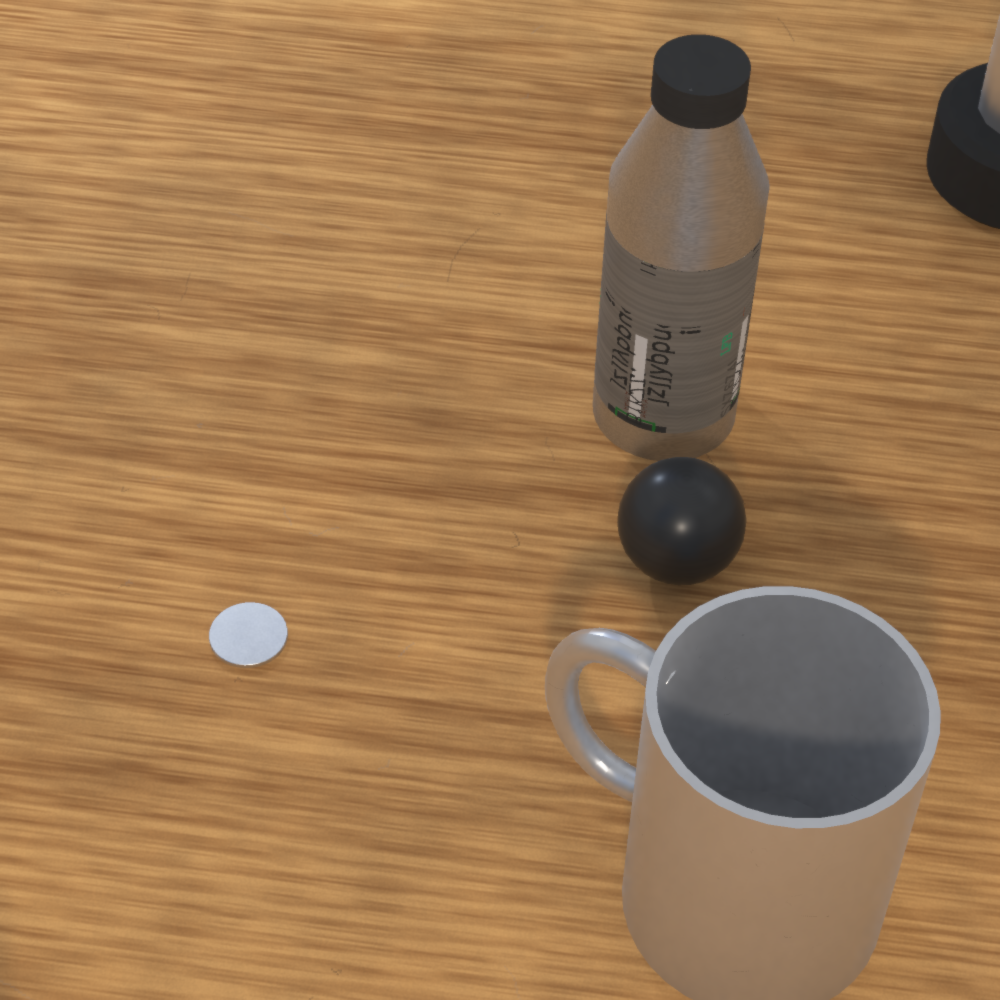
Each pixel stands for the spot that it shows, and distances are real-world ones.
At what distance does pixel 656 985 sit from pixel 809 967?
0.050m

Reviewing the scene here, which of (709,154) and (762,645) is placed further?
(709,154)

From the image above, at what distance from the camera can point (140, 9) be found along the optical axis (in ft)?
3.048

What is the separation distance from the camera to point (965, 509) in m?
0.754

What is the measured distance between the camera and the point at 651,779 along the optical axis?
0.579m

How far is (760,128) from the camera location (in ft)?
2.905

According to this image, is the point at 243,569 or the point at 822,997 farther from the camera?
the point at 243,569

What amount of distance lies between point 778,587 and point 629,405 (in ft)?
0.541

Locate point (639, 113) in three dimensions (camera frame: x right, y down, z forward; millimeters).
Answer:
(57, -159, 890)

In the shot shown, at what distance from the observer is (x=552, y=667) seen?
62.5cm

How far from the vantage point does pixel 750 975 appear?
0.609 metres

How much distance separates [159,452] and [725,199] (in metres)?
0.223

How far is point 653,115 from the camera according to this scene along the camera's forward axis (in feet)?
2.224

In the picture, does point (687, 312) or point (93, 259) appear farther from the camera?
point (93, 259)

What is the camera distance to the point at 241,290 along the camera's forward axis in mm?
819

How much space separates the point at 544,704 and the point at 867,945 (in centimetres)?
13.3

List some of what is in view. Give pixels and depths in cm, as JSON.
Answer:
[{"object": "coin", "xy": [248, 635], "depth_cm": 71.1}, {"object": "mug", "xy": [771, 744], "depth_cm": 65.3}]

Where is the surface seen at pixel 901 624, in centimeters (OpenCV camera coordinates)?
(13.4, 4.2, 72.1)
